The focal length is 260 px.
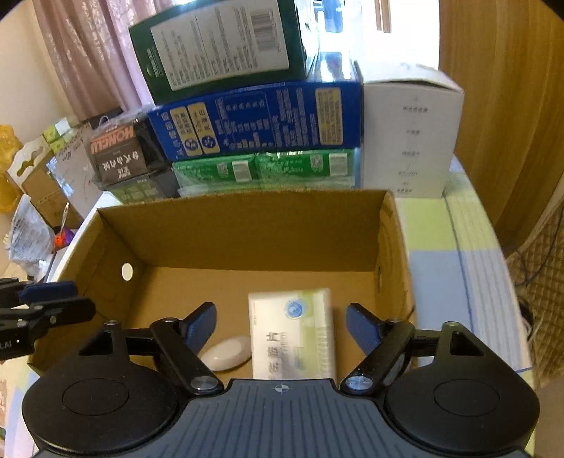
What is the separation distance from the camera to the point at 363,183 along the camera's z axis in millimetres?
364

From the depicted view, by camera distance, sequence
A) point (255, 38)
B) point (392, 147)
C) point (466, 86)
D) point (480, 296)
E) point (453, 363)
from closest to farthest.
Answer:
1. point (453, 363)
2. point (255, 38)
3. point (480, 296)
4. point (392, 147)
5. point (466, 86)

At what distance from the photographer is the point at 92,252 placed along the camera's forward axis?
261 millimetres

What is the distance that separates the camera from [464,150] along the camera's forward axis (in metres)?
0.455

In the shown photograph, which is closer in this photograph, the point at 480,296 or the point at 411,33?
the point at 480,296

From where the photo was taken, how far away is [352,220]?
0.238 meters

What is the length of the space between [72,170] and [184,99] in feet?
3.326

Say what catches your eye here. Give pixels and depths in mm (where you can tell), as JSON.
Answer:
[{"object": "white-and-green packet", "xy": [293, 335]}, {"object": "open cardboard box", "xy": [247, 226], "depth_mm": 266}]

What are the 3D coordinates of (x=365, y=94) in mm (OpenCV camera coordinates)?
(97, -170, 257)

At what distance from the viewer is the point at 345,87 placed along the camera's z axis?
0.805 ft

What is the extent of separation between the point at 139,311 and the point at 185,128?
26.0 centimetres

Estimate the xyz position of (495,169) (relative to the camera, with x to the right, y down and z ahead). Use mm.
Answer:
(528, -180, 470)

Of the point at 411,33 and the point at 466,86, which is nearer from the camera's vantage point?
the point at 466,86

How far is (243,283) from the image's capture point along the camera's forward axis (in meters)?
0.326

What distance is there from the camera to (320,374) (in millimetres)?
215

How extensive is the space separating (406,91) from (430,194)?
6.81 inches

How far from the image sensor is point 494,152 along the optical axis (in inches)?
17.16

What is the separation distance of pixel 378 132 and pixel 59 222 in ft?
4.274
